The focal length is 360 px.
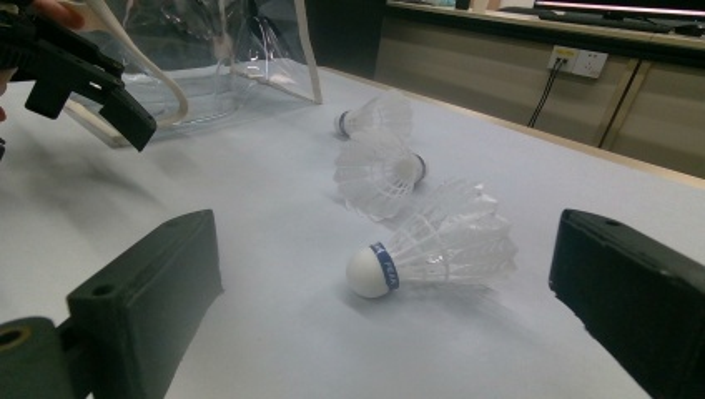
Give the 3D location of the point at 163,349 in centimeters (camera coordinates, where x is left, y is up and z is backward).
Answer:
(3.3, -2.6, -6.3)

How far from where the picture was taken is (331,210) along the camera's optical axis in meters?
0.258

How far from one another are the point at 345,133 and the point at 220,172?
136mm

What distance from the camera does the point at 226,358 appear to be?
152 mm

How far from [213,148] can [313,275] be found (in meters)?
0.188

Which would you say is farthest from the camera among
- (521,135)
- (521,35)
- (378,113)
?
(521,35)

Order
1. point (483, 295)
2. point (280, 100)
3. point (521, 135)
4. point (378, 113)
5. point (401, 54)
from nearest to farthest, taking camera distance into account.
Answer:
point (483, 295), point (378, 113), point (521, 135), point (280, 100), point (401, 54)

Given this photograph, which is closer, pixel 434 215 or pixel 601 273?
pixel 601 273

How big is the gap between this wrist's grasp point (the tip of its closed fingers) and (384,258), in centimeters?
6.9

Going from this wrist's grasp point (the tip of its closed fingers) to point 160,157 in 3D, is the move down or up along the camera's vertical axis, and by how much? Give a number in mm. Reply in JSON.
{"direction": "up", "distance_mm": 42}

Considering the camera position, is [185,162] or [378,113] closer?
[185,162]

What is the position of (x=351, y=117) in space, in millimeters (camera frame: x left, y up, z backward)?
(0, 82, -360)

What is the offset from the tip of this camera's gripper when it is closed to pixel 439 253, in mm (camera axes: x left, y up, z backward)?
(-34, -20, -66)

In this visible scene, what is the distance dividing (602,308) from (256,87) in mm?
504

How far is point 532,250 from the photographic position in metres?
0.237

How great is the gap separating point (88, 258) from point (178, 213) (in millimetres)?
57

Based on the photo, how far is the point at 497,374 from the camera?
15.6 cm

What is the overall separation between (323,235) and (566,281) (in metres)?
0.159

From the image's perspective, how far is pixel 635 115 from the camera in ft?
4.145

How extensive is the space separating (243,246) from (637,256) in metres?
0.189

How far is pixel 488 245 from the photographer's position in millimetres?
175

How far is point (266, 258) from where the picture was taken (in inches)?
8.18

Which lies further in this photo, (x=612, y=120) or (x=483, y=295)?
(x=612, y=120)

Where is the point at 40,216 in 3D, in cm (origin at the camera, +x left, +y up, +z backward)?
(19.5, -1.1, -22.4)

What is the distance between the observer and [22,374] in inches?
1.69

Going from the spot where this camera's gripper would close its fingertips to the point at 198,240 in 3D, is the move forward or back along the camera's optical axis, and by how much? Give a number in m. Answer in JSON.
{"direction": "back", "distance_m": 0.036}

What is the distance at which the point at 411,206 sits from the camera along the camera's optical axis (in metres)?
0.271
